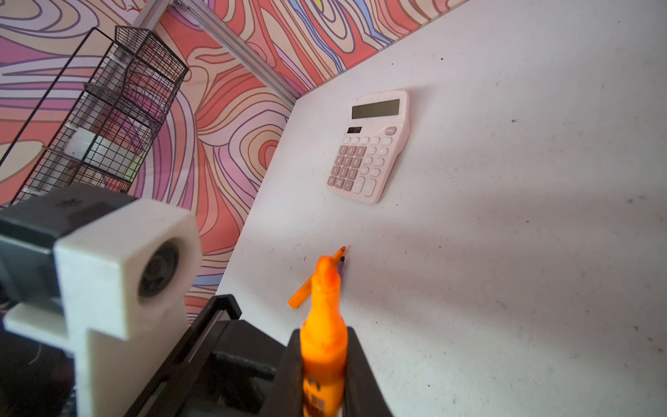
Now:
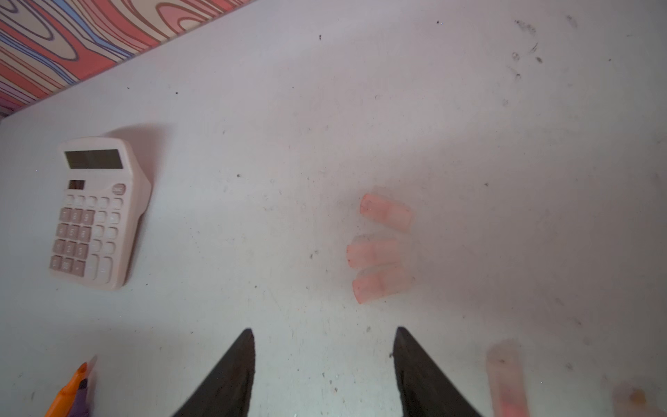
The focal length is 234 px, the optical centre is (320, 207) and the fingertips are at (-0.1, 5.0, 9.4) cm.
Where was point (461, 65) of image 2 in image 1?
out of view
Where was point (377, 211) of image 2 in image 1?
out of view
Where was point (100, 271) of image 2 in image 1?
[365, 187]
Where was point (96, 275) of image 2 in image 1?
[361, 190]
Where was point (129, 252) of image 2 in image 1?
[386, 179]
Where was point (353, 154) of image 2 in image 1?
out of view
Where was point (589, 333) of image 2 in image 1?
out of view
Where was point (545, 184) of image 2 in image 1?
out of view
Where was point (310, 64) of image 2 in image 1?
out of view
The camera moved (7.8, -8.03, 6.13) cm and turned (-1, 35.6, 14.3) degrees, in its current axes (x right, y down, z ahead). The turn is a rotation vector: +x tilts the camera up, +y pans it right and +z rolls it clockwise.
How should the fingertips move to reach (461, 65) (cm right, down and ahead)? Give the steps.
Match in image 1: out of view, so can't triangulate
Estimated depth ~ 18.5 cm
Right of the camera ~ 11.3 cm
Down from the camera ~ -10.6 cm
From the fingertips = (right, down, depth) - fingertips = (11.3, -10.6, 18.5) - (-0.1, 5.0, 9.4) = (11.4, -15.6, 9.1) cm
Between the fingers? no
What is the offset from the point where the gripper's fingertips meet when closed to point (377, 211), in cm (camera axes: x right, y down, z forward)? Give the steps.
Match in image 1: out of view, so can't triangulate
Estimated depth ~ 16.9 cm
Right of the camera = (x - centre x) * depth / focal length = (377 - 320) * 16.9 / 234 = 4.1 cm
Down from the camera = (y - centre y) * depth / focal length = (211 - 207) * 16.9 / 234 = 0.3 cm
From the fingertips = (right, down, depth) - fingertips = (4.1, 0.3, 16.9) - (-0.1, 5.0, 9.4) = (4.2, -4.7, 7.5) cm
Between the fingers? no
